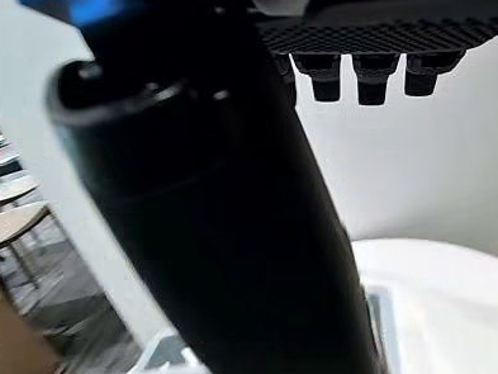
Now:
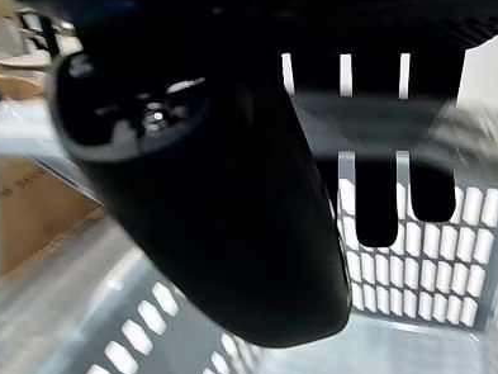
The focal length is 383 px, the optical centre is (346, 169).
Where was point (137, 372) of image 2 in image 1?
out of view
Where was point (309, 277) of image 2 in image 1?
on the gripper
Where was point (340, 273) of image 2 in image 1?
on the gripper
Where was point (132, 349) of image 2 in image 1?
out of view
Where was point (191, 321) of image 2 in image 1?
out of view
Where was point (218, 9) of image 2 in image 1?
on the gripper
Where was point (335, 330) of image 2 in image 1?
on the gripper
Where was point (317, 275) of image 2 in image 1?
on the gripper
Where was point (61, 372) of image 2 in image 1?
out of view
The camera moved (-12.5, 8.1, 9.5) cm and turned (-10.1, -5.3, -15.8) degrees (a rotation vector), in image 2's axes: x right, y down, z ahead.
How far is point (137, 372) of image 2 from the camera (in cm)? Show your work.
Match in image 1: out of view, so can't triangulate
Estimated depth ≈ 22.0 cm
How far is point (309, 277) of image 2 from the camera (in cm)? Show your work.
Match in image 1: it moves with the camera, so can't triangulate
Estimated depth ≈ 7.8 cm
